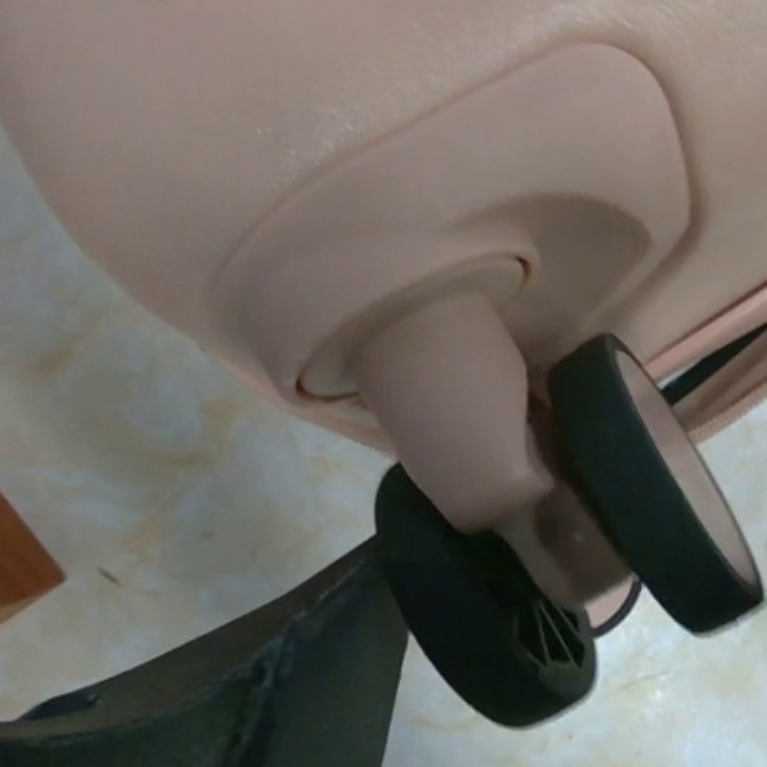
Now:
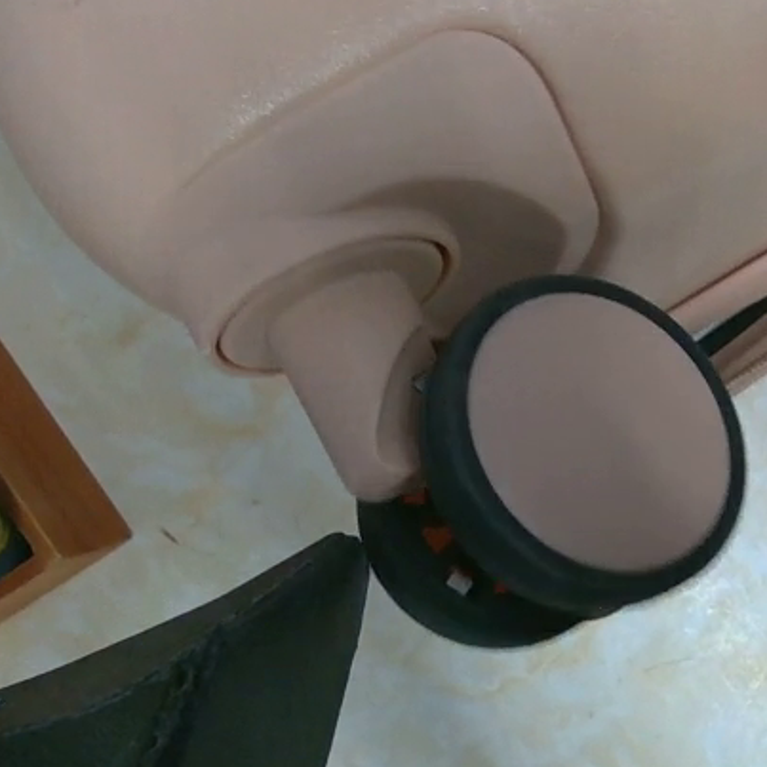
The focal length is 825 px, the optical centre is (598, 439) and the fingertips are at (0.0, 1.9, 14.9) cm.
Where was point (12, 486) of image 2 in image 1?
out of view
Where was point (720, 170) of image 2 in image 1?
out of view
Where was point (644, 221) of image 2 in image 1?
[718, 239]
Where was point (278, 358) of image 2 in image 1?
[363, 383]
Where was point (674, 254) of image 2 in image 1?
[728, 270]
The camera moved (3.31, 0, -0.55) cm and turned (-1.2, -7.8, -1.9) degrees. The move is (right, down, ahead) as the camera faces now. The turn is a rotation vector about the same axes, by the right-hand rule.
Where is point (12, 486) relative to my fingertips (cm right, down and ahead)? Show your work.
Same point in image 1: out of view, so can't triangulate
Depth by eye ≈ 27.5 cm
Right of the camera ≈ -19.8 cm
Down from the camera ≈ 1.6 cm
Offset = (right, down, depth) − fingertips = (-19.8, 1.6, 27.5) − (0.0, 1.9, 14.9) = (-19.8, -0.3, 12.6) cm
Would closing now pinch that exact spot? no
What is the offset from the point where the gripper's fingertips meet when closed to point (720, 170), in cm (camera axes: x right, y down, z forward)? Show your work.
Same point in image 1: out of view, so can't triangulate
Depth by eye ≈ 14.1 cm
Right of the camera = (x − centre x) × depth / focal length = (720 − 598) × 14.1 / 825 = 2.1 cm
Down from the camera = (y − centre y) × depth / focal length = (170 − 439) × 14.1 / 825 = -4.6 cm
Offset = (right, down, depth) − fingertips = (2.1, -4.6, 14.1) − (0.0, 1.9, 14.9) = (2.1, -6.5, -0.8) cm
Would closing now pinch that exact spot? no
